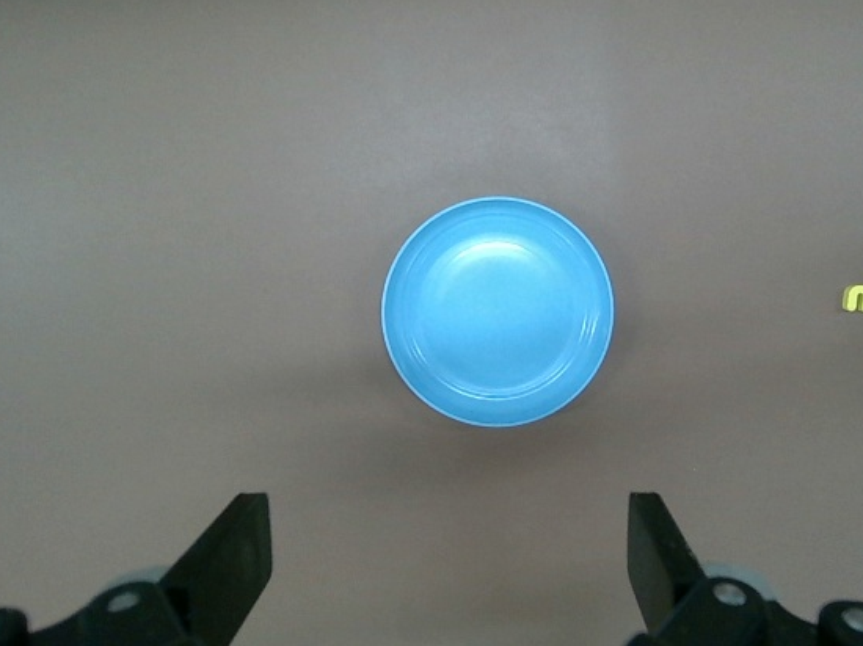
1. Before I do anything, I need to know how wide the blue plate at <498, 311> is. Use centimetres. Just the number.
19.8
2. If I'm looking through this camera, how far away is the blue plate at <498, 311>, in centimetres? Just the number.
53.7
